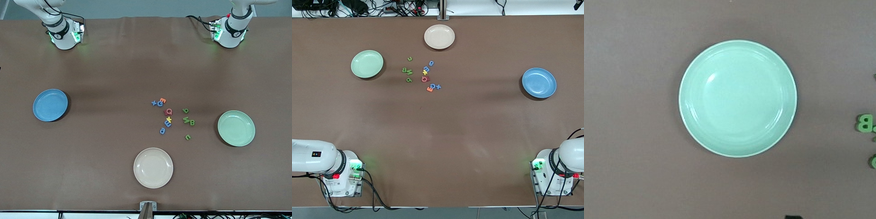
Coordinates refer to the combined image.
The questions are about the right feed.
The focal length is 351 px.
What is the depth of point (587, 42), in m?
0.614
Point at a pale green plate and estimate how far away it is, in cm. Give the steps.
Location: (736, 98)
Edge pixels: (678, 98), (797, 98)
Apparent span = 797 - 678 = 119 px
Physical span ≈ 20.0 cm
Depth = focal length × physical span / apparent span = 351 × 20.0 / 119 = 59.0 cm
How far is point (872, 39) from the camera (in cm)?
60.4
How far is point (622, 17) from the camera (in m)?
0.609
